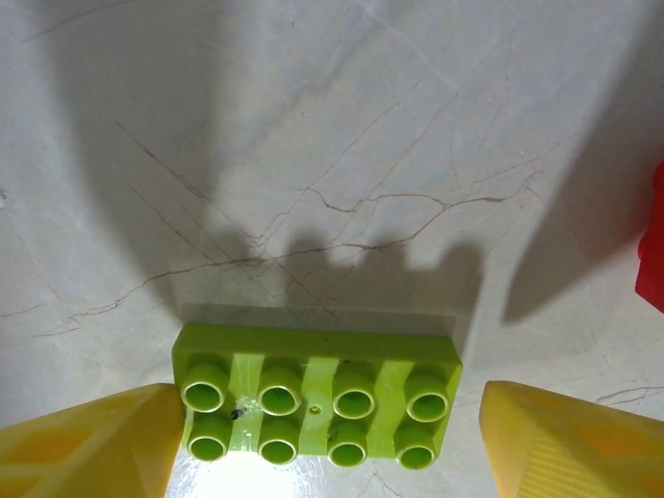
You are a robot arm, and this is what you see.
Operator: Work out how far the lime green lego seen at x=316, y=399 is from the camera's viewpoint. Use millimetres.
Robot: 92 millimetres
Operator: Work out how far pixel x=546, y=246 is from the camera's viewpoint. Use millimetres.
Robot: 87 millimetres
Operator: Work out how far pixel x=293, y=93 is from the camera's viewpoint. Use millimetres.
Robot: 73 millimetres
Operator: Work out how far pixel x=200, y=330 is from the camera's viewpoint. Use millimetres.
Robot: 92 millimetres
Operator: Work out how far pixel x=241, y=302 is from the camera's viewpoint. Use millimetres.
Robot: 92 millimetres
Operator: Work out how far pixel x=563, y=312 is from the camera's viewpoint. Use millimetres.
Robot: 94 millimetres
